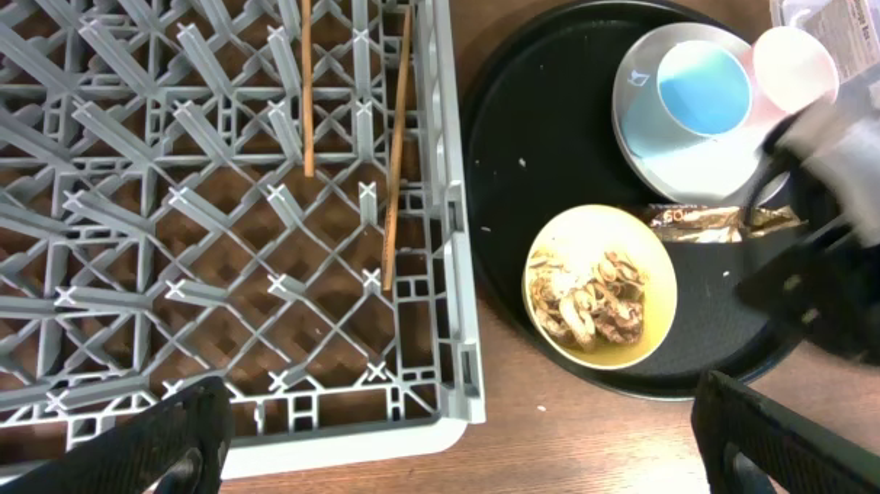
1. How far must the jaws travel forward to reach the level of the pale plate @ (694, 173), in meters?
0.342
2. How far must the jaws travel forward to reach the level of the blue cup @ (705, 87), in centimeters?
30.6
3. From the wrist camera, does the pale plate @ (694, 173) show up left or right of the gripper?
right
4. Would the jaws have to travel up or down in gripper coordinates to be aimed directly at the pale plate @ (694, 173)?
down
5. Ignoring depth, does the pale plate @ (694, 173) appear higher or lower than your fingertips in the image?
higher
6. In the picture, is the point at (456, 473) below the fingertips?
yes
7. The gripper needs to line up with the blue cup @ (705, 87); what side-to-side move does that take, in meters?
right: 0.186
